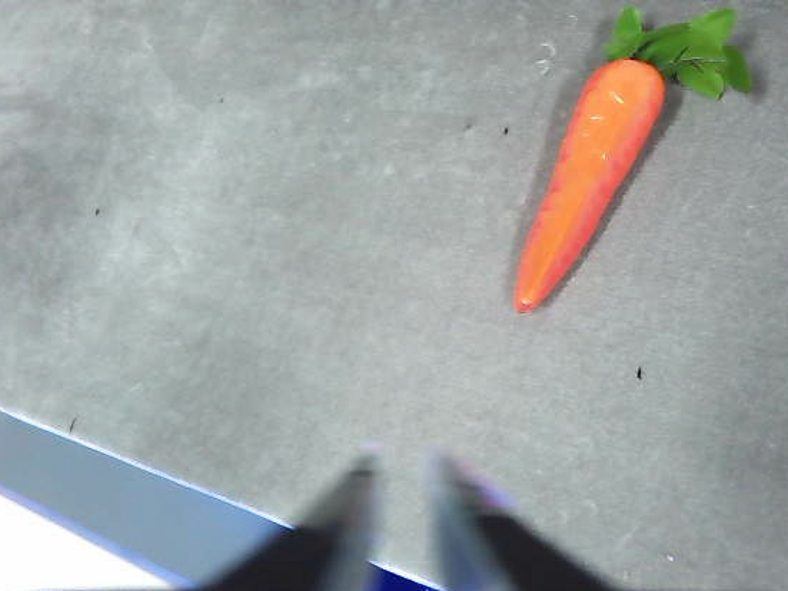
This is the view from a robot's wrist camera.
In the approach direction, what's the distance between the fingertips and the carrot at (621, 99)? 23.5 cm.
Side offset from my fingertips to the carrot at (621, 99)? Right: 11.0 cm.
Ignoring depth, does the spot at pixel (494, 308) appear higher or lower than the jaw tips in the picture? Higher.
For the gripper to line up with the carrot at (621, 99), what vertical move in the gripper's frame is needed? Up: 6.8 cm.
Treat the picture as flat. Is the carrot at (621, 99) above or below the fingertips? Above.
